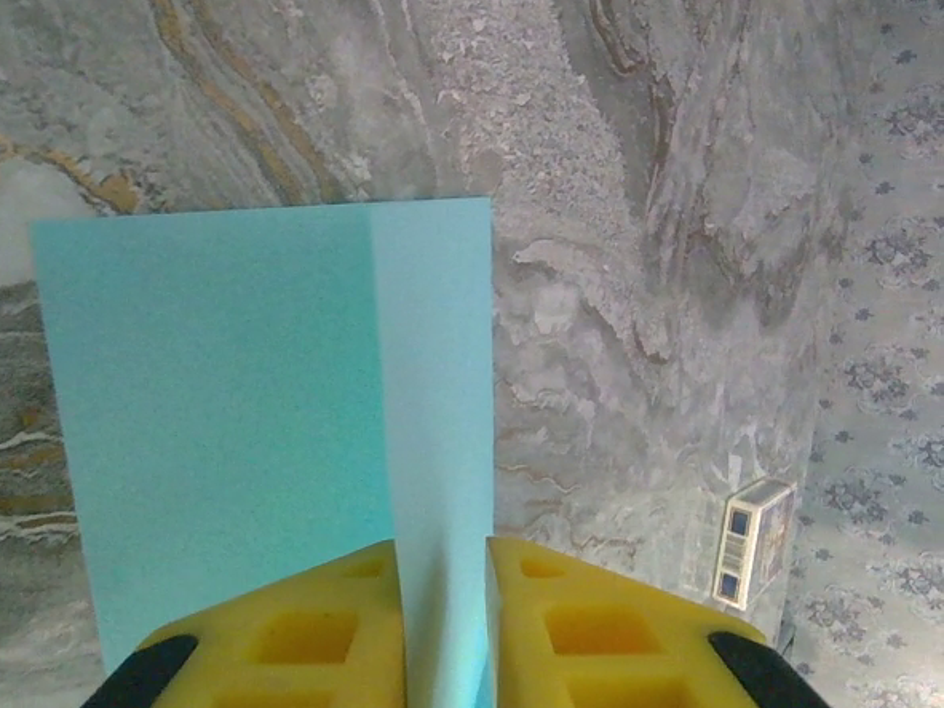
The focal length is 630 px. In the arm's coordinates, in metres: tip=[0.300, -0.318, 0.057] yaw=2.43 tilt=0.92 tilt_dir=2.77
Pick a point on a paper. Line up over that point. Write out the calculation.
Paper: pixel (270, 374)
Where the gripper would land: (318, 514)
Gap right in the picture: about -0.007 m
Gap up in the picture: about 0.026 m
Picture right, in the arm's axes = (cos(yaw), sin(yaw)) = (cos(2.43), sin(2.43)) = (-0.757, 0.653)
Picture up, in the arm's axes = (-sin(yaw), cos(yaw)) = (-0.653, -0.757)
Move = gap right * picture right + gap up * picture up = -0.007 * (-0.757, 0.653) + 0.026 * (-0.653, -0.757) = (-0.012, -0.024) m
New position = tip + move = (0.300, -0.318) + (-0.012, -0.024) = (0.288, -0.342) m
Distance to move = sqrt((-0.012)^2 + (-0.024)^2) = 0.027 m
Lined up before moving (within 0.02 m)? 0.027 >= 0.02, so no
